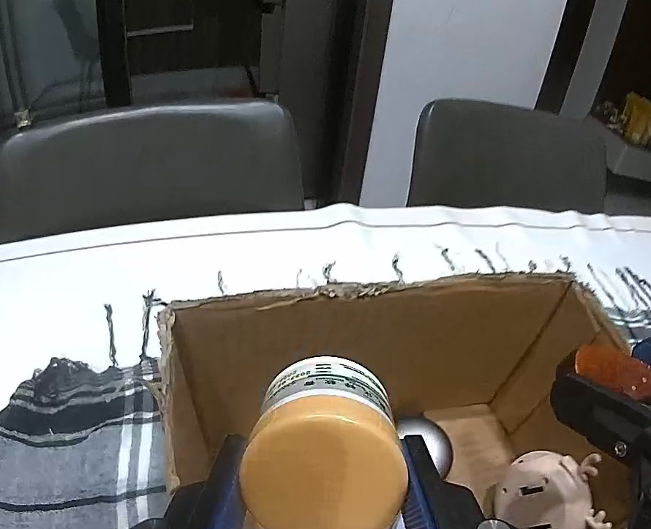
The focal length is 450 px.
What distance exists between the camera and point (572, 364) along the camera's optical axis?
0.444ft

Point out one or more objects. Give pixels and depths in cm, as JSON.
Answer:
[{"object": "jar", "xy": [325, 481], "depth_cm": 9.2}, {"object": "open cardboard box", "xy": [365, 298], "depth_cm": 21.1}]

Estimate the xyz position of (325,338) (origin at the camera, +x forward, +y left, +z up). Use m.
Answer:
(0.225, 0.000, -0.037)

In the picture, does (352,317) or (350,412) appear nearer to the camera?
(350,412)

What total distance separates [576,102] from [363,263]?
2.744 meters

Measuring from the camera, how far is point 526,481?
0.232 meters

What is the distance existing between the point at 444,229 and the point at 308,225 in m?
0.159

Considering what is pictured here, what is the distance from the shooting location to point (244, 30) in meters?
2.732

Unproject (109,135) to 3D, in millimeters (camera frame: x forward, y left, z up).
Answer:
(449, 238, 151)

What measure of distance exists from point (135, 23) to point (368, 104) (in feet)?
7.026

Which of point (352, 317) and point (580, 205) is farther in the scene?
point (580, 205)

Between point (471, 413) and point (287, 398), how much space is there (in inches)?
10.39

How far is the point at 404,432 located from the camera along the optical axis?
0.277 meters

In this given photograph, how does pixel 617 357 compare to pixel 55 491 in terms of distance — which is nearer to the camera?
pixel 617 357

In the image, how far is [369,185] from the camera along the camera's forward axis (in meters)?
1.518

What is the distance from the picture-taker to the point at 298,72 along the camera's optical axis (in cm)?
142.4

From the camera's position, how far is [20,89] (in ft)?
3.502

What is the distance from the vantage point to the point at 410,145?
1.435 metres
